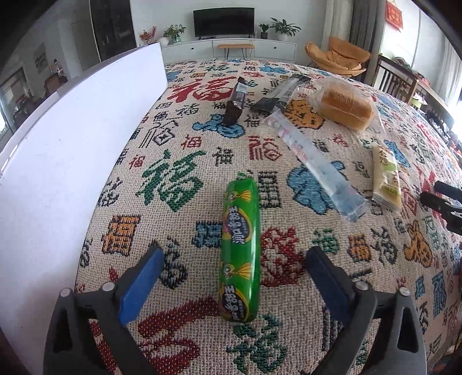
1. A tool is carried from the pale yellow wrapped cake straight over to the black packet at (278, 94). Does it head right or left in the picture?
left
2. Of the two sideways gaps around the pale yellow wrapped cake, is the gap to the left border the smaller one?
no
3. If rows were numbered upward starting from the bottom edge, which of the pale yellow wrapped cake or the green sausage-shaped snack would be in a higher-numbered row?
the pale yellow wrapped cake
